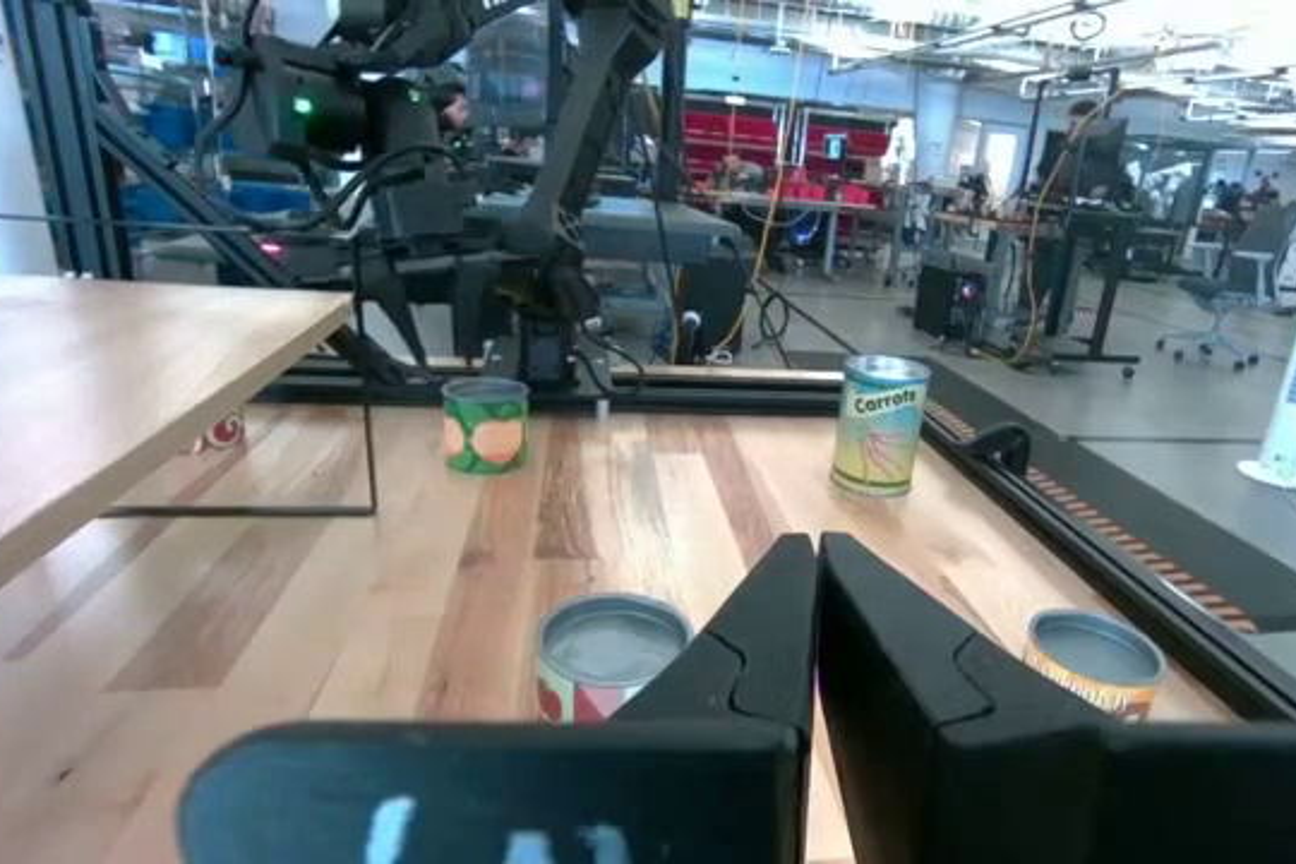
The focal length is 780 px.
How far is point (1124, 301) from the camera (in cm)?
528.9
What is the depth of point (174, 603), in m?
0.402
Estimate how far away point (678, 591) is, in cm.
46.2
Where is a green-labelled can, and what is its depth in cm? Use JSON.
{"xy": [884, 380], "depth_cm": 59.8}
